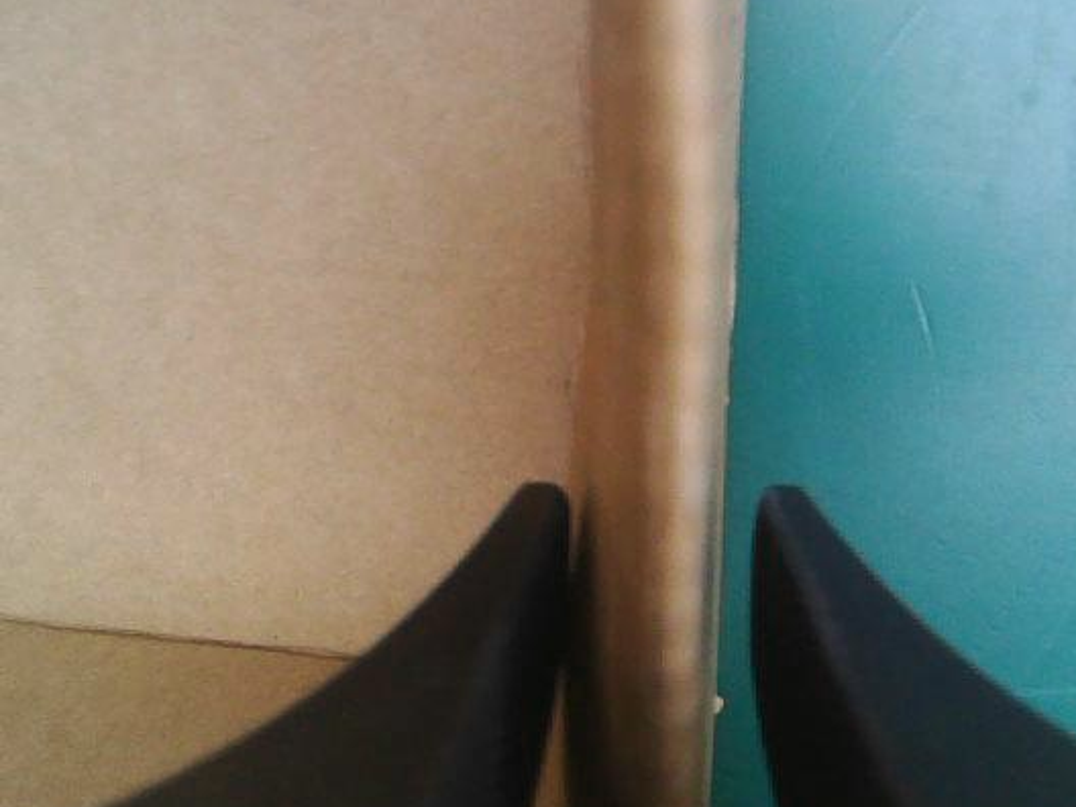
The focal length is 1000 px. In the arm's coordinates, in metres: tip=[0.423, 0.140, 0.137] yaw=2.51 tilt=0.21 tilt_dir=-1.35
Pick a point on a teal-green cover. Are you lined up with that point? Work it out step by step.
Teal-green cover: pixel (1019, 259)
Where the gripper would land: (703, 419)
Gap right in the image ≈ 0.049 m
Gap up in the image ≈ 0.030 m
Image right, in the arm's axes = (cos(yaw), sin(yaw)) = (cos(2.51), sin(2.51)) = (-0.807, 0.590)
Image up, in the arm's axes = (-sin(yaw), cos(yaw)) = (-0.590, -0.807)
Move = gap right · image right + gap up · image up = 0.049 · (-0.807, 0.590) + 0.030 · (-0.590, -0.807) = (-0.057, 0.005) m
Goal = tip + move = (0.423, 0.140) + (-0.057, 0.005) = (0.366, 0.145) m
Distance to move = √((-0.057)² + 0.005²) = 0.057 m
Lined up (within 0.02 m)? 0.057 ≥ 0.02, so no
